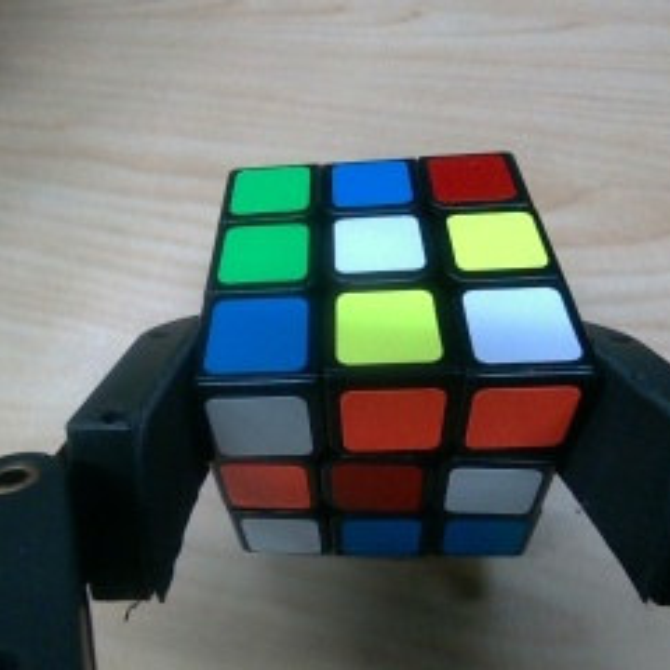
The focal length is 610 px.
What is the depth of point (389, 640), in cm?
12.4
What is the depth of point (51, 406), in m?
0.158
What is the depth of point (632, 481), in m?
0.075
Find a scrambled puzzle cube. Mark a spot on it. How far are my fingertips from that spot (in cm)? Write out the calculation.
Where the fingertips would meet: at (368, 370), depth ≈ 11.2 cm
Scrambled puzzle cube: at (386, 347), depth ≈ 8.2 cm
Ahead = object depth - fingertip depth = 8.2 - 11.2 = -3.0 cm
Right of the fingertips ≈ 0.0 cm
Down from the fingertips ≈ -0.5 cm
Distance = √(ahead² + right² + down²) = √((-3.0)² + 0.0² + (-0.5)²) = 3.0 cm
